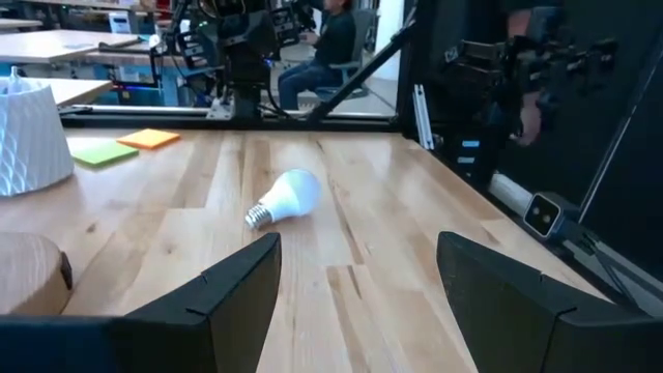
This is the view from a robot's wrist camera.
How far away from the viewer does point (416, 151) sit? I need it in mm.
~673 mm.

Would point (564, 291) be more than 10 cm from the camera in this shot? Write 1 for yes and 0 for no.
0

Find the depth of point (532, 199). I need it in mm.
~421 mm.

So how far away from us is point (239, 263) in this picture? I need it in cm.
~7.9 cm.

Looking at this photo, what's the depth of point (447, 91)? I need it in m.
~0.765 m.

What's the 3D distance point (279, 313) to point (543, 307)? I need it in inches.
~10.0 in.

